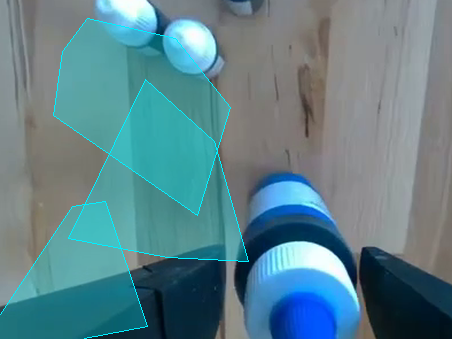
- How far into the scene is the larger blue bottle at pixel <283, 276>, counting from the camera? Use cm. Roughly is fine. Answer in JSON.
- {"estimate_cm": 8}
